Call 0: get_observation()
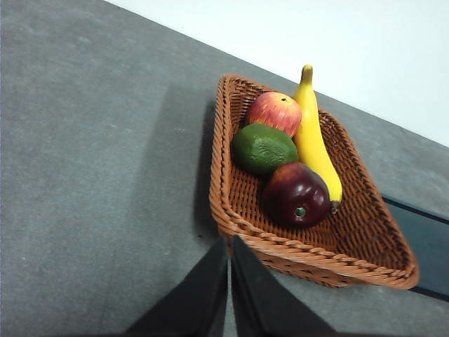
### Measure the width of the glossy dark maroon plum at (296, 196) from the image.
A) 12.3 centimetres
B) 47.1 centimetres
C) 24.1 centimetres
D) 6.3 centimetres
D

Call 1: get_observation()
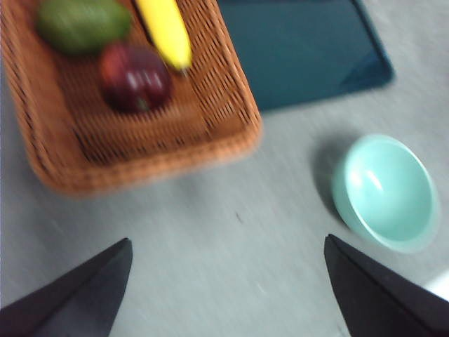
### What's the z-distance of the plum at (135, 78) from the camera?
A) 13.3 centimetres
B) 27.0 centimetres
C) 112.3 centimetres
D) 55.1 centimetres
B

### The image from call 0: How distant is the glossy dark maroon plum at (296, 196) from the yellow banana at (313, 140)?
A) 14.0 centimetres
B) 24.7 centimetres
A

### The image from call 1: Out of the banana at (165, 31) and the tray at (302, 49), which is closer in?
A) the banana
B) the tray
A

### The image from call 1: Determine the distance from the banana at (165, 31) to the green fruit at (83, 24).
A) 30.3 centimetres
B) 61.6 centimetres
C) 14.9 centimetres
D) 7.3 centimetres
D

